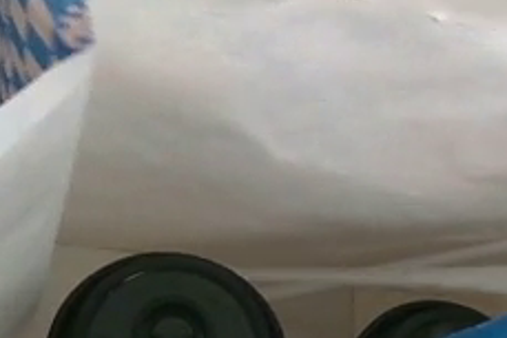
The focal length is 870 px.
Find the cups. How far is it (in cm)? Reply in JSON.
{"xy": [164, 330], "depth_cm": 31.1}
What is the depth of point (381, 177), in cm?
35.4
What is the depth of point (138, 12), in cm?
27.4
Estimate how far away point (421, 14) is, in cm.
27.7
